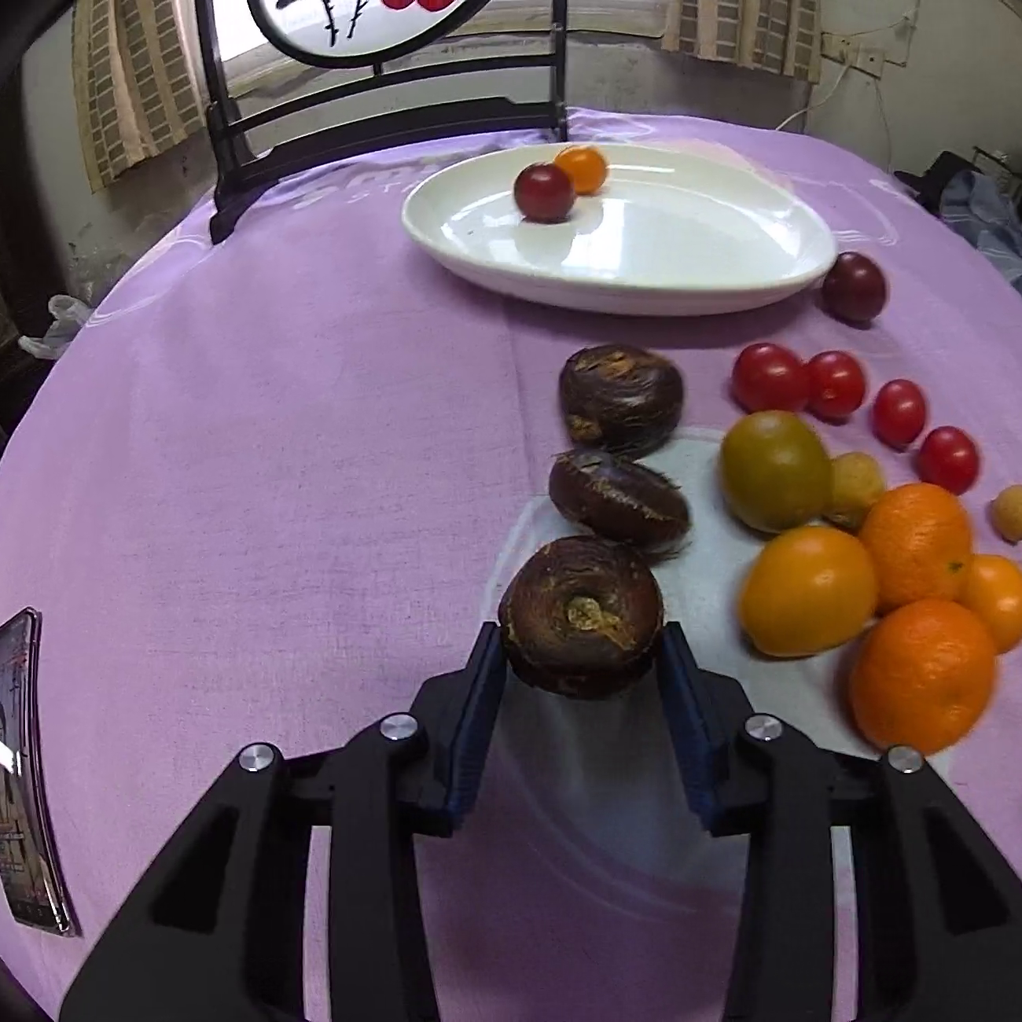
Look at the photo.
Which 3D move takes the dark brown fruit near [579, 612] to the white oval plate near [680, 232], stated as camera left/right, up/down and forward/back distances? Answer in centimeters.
6 right, 20 up and 14 forward

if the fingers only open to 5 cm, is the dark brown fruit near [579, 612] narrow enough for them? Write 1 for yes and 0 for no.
1

